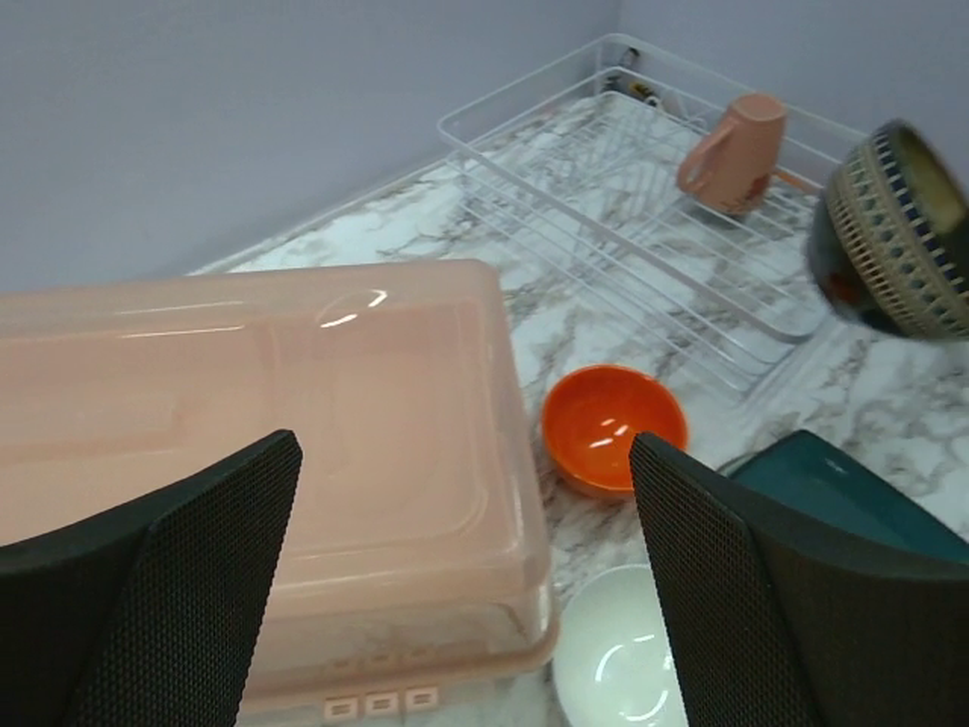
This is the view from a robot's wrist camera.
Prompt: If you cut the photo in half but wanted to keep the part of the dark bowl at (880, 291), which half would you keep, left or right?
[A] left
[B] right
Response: B

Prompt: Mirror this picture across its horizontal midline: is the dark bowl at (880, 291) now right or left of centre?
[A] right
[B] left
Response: A

